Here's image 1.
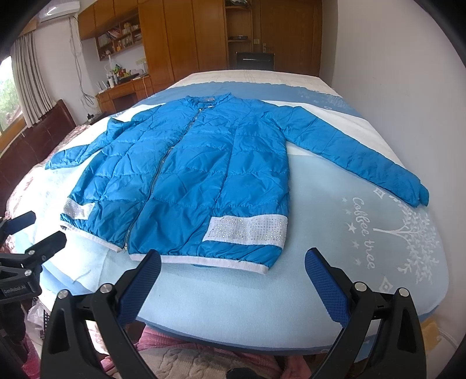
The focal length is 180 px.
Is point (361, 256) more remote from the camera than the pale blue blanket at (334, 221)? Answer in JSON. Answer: {"estimate": false}
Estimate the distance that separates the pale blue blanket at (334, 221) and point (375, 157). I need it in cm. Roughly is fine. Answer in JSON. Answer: {"estimate_cm": 24}
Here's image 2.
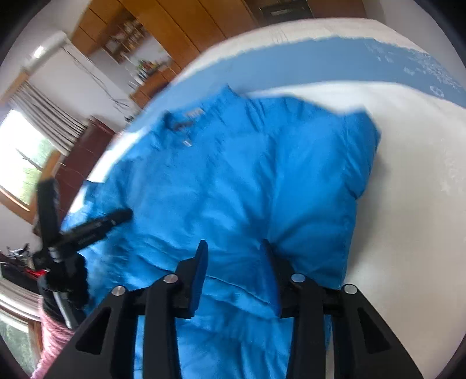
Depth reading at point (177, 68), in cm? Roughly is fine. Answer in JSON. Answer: {"estimate_cm": 174}
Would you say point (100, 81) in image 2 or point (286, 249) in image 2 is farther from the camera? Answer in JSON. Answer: {"estimate": "point (100, 81) in image 2"}
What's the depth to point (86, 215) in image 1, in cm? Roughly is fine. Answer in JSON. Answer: {"estimate_cm": 25}
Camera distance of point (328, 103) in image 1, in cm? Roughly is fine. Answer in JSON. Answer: {"estimate_cm": 57}
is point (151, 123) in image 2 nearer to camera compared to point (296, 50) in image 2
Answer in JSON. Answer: {"estimate": false}
